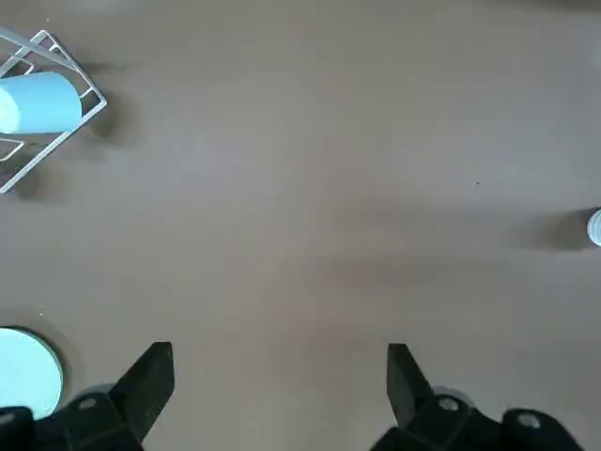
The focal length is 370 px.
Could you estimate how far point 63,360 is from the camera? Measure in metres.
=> About 0.617 m.
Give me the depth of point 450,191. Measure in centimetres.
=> 58.6 cm, roughly.
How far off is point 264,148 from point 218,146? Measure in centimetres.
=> It comes to 7.3 cm.
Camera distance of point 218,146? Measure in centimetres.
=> Roughly 57.5 cm from the viewpoint.
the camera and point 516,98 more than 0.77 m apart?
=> No
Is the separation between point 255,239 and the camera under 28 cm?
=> No
